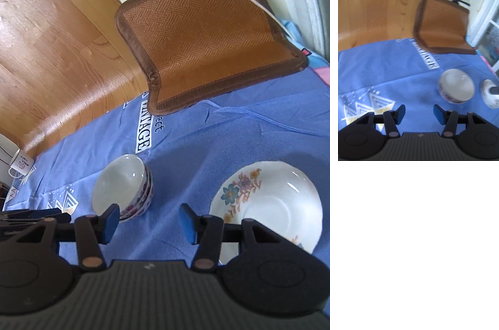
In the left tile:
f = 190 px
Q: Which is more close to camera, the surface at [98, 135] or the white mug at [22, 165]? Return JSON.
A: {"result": "surface at [98, 135]"}
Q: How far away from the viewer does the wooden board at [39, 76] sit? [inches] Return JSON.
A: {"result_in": 17.8}
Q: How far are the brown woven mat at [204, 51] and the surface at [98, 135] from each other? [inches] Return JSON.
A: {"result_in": 13.5}
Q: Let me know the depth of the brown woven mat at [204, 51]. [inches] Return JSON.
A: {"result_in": 15.5}
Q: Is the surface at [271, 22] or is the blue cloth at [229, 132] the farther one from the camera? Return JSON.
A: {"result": "surface at [271, 22]"}
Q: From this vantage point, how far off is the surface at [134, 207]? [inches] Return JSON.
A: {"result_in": 8.5}
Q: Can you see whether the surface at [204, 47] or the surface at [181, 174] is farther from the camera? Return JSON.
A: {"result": "surface at [204, 47]"}
